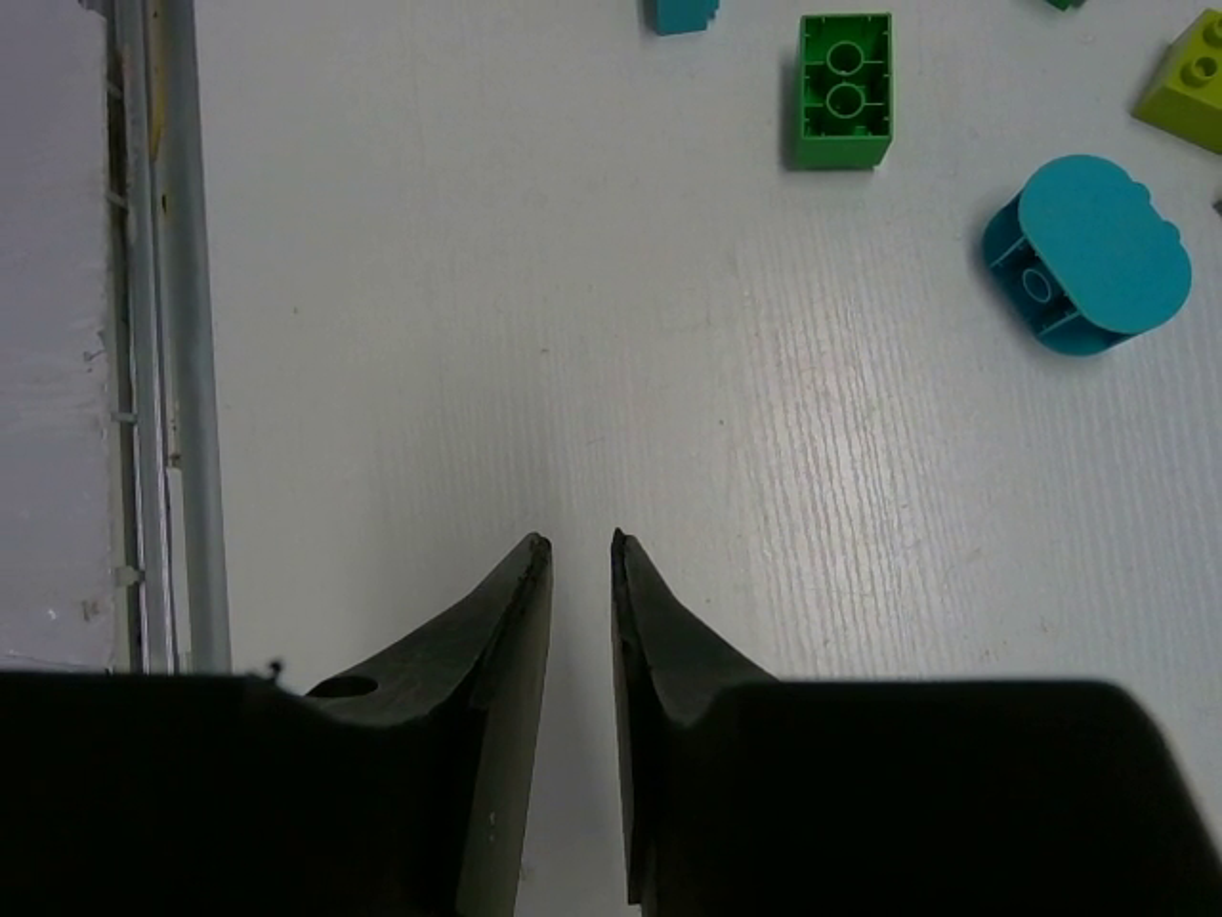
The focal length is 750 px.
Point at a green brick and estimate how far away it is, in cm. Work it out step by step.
Position in the image: (846, 85)
Edge pixels: (799, 91), (892, 91)
Apparent size = 892 - 799 = 93 px
True size: about 3.2 cm
Distance from the camera = focal length * true size / apparent size = 750 * 3.2 / 93 = 25.8 cm
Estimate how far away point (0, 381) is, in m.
0.301
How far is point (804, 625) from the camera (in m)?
0.266
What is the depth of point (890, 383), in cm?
27.2
